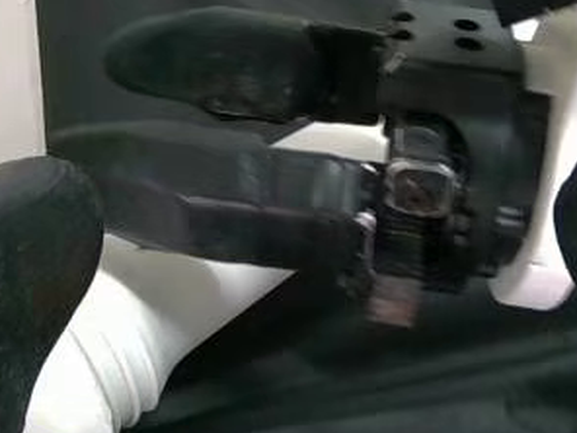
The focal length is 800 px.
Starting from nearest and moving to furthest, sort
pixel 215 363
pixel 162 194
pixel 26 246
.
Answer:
pixel 26 246 → pixel 162 194 → pixel 215 363

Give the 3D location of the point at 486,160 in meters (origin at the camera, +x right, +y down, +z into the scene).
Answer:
(0.036, -0.010, 0.147)

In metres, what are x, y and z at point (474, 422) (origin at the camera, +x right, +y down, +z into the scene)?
(0.047, 0.052, 0.209)

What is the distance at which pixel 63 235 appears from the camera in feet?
0.29

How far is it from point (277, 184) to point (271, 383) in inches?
3.36

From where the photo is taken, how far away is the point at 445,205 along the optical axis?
0.464 ft

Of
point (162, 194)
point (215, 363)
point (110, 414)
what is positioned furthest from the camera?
point (215, 363)

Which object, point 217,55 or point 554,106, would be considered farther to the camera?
point 217,55

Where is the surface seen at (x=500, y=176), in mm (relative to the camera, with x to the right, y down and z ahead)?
(39, -8, 148)

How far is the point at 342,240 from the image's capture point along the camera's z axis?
140 millimetres

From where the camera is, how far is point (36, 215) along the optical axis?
0.08m

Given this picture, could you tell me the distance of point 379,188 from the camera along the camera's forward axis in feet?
0.47

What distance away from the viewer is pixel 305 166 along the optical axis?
0.14m

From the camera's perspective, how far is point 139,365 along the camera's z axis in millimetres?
170

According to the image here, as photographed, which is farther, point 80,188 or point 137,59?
point 137,59

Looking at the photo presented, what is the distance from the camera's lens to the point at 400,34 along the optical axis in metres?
0.16

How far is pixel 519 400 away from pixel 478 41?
10.3 centimetres

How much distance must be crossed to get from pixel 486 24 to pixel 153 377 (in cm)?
10.4

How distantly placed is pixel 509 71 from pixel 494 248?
34 mm

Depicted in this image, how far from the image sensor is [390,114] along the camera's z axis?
0.15m

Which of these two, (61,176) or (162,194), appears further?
(162,194)

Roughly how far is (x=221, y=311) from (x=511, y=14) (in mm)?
92
